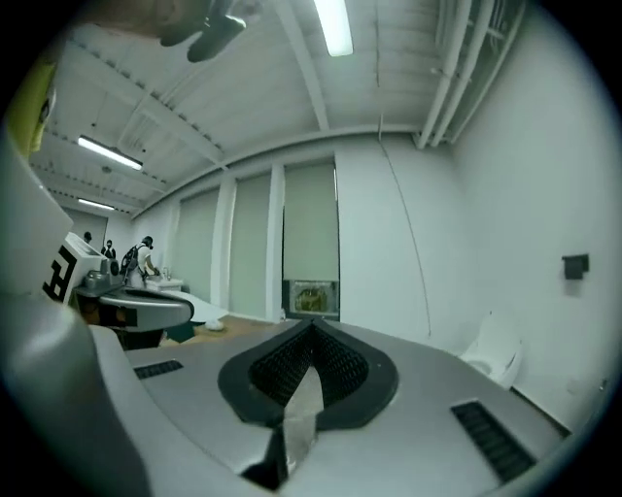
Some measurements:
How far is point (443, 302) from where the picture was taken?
The depth is 3.7 feet.
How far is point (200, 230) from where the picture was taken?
The depth is 7.2 feet.
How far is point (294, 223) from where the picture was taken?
The depth is 6.0 feet.
